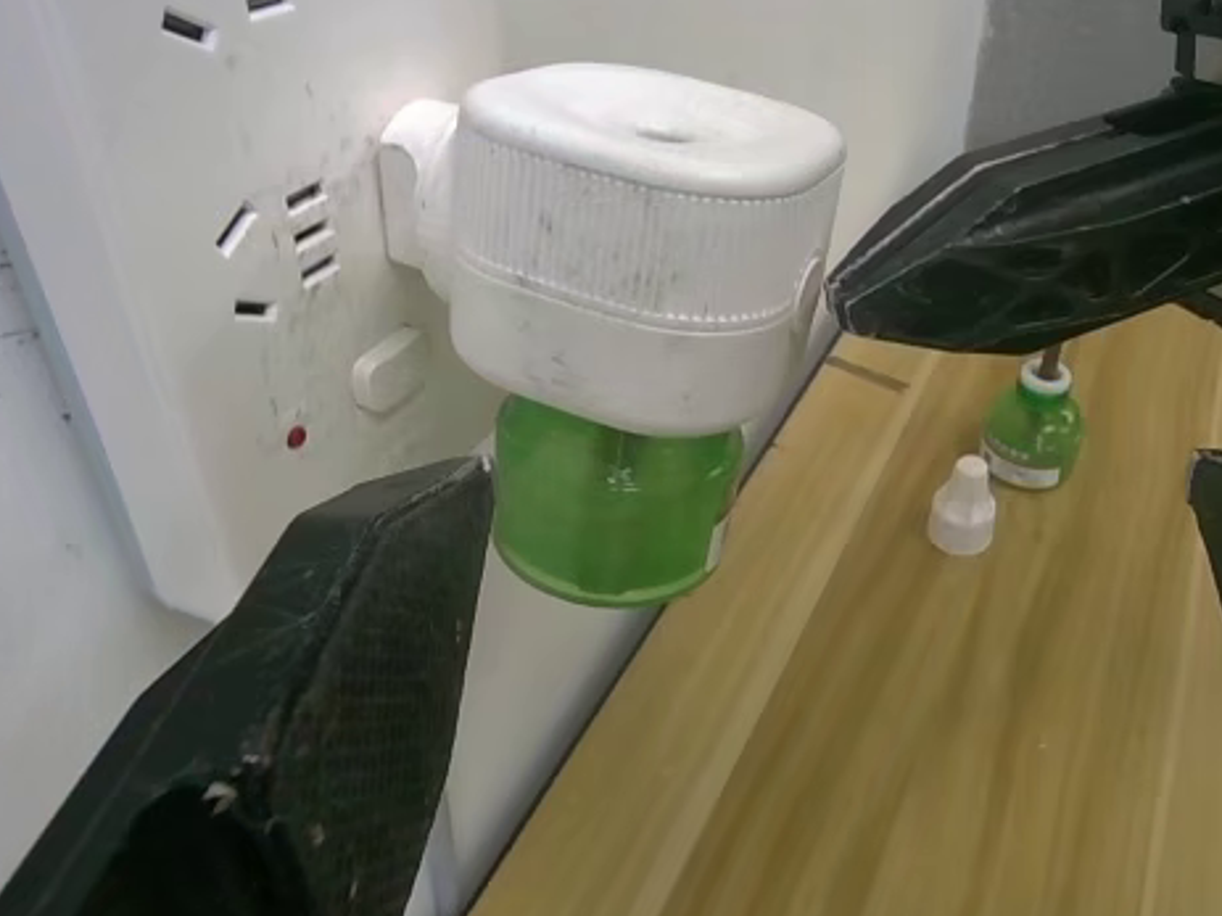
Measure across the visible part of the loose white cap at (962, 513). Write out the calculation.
True size ≈ 4.2 cm
Edges: (962, 458), (962, 555)
Size in pixels = 555 - 458 = 97 px
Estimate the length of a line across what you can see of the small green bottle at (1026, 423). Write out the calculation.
True size ≈ 4.2 cm
Edges: (985, 423), (1080, 423)
Size in pixels = 1080 - 985 = 95 px
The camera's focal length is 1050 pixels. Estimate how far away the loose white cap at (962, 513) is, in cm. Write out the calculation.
Distance from the camera = focal length · true size / size in pixels = 1050 · 4.2 / 97 = 45.5 cm
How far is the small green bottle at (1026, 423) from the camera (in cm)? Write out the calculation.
Distance from the camera = focal length · true size / size in pixels = 1050 · 4.2 / 95 = 46.4 cm
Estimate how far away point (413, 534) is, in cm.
8.0
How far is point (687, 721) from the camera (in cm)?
37.4
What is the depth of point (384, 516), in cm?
7.8
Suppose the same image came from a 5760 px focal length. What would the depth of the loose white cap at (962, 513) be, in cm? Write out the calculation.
Distance from the camera = focal length · true size / size in pixels = 5760 · 4.2 / 97 = 249.4 cm
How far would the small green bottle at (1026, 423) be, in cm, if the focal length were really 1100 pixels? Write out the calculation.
Distance from the camera = focal length · true size / size in pixels = 1100 · 4.2 / 95 = 48.6 cm
